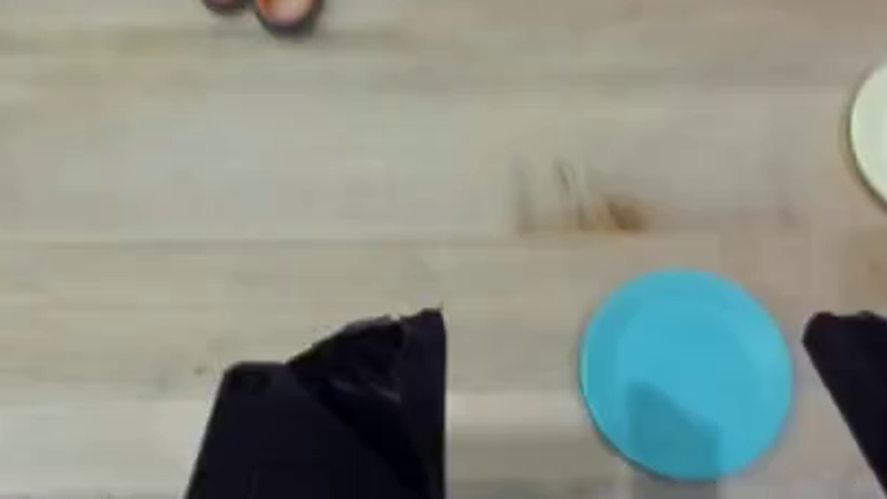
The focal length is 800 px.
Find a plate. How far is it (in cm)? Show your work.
Pixel: (683, 350)
Endpoints: (580, 375), (791, 375)
Apparent size = 791 - 580 = 211 px
Physical size ≈ 11.4 cm
Distance = focal length * physical size / apparent size = 800 * 11.4 / 211 = 43.2 cm
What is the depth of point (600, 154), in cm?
47.3
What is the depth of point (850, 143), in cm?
47.2
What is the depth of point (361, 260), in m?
0.45
